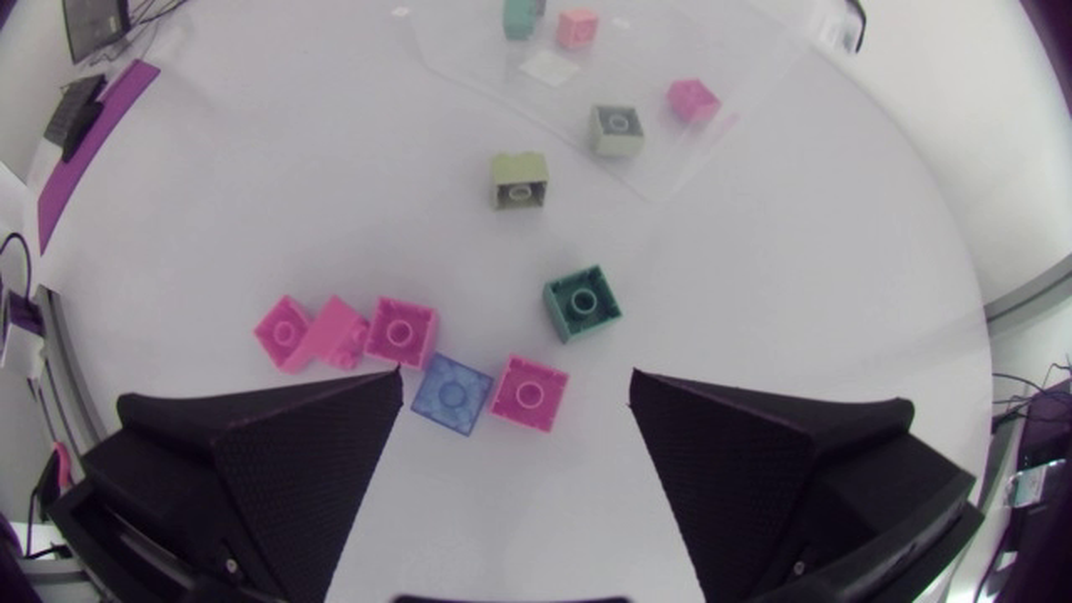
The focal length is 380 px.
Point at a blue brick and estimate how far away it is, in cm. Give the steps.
Pixel: (456, 387)
Opposite edges: (424, 382), (482, 408)
Apparent span = sqrt((482 - 424)^2 + (408 - 382)^2) = 64 px
Real span: about 3.1 cm
Distance from the camera = focal length * real span / apparent span = 380 * 3.1 / 64 = 18.4 cm
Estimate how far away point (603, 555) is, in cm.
16.7
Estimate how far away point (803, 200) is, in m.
0.257
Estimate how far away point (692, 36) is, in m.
0.121
